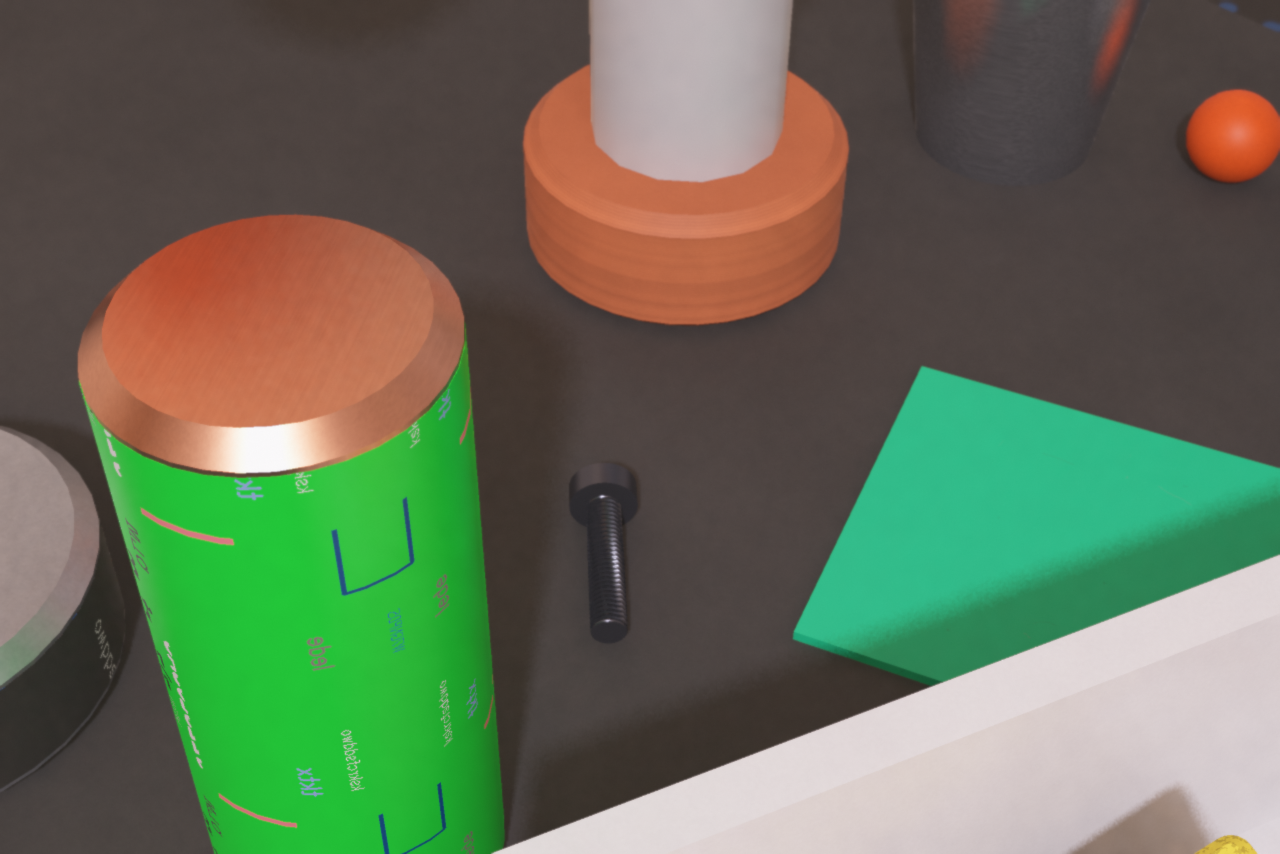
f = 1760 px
What's the z-distance of the ball near (1233, 136) from the camera? Approximately 47.5 cm
Hey, which is nearer the camera, the can near (306, 533) or point (780, 133)? The can near (306, 533)
Check if the bolt near (604, 519) is closer to camera than point (1051, 69). Yes
Checking: how far is point (941, 560) from my camera right now? Approximately 38.7 cm
Let me know the depth of point (995, 567). Approximately 38.5 cm
Is point (558, 812) more distant from the camera than 20 cm? Yes
